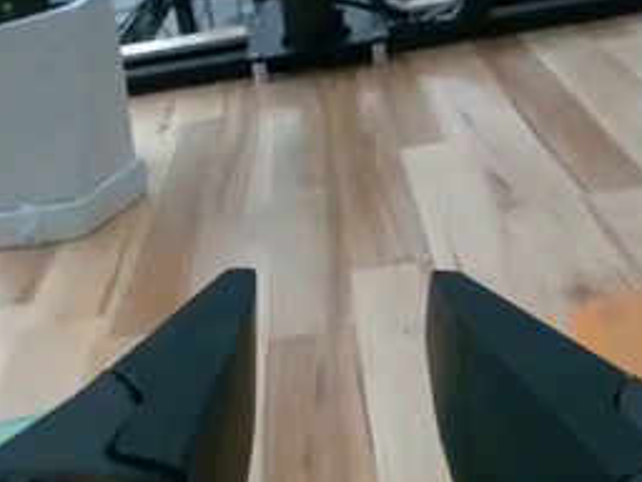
Input: Which sits further from the lens, point (590, 6) or point (289, 242)?
Output: point (590, 6)
Input: For my depth test, please say which of point (605, 269) and point (545, 1) is the farther object.
Output: point (545, 1)
Input: Depth reading at point (149, 430), in meters? Number only.
Output: 0.065
Input: Is it the case that point (490, 317) is closer to the camera than point (482, 28)? Return a boolean.
Output: True
